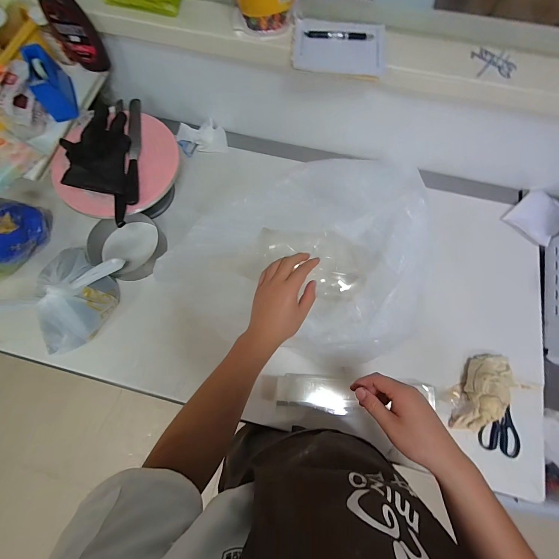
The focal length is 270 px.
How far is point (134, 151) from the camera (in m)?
0.634
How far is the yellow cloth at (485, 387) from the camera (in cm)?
59.0
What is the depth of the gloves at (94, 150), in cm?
62.7
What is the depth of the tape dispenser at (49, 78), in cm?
64.2
